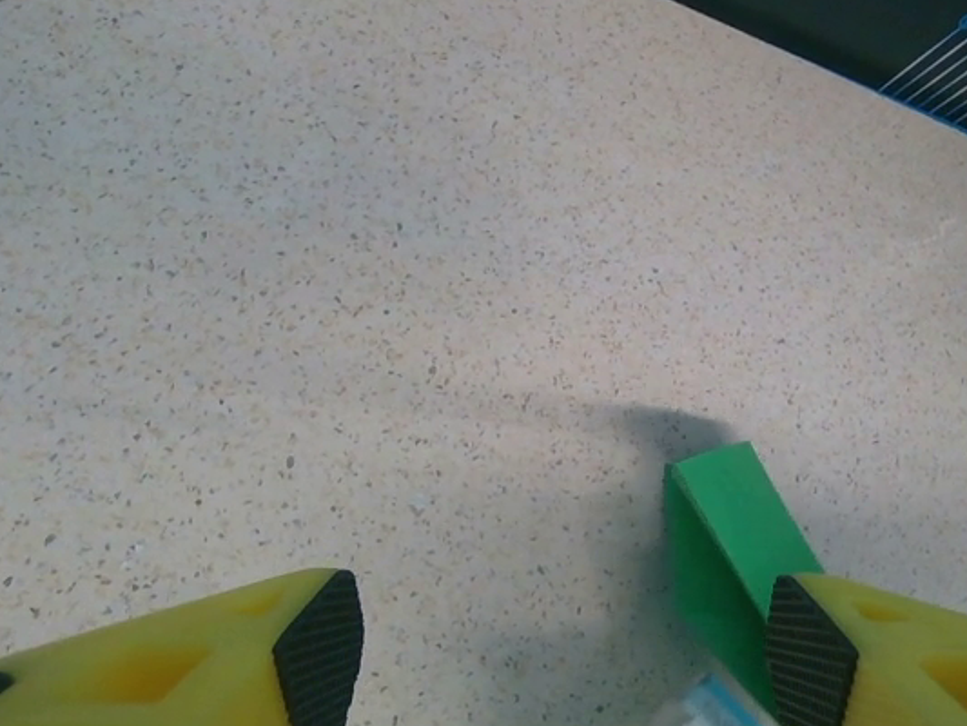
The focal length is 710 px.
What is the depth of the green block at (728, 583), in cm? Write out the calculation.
Actual size ≈ 7.8 cm
Endpoints: (681, 611), (804, 541)
Size in pixels = sqrt((804 - 681)^2 + (611 - 541)^2) = 142 px
Depth = focal length * actual size / size in pixels = 710 * 7.8 / 142 = 39.0 cm
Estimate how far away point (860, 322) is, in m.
0.545
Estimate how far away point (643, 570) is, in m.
0.392
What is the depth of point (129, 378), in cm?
31.0
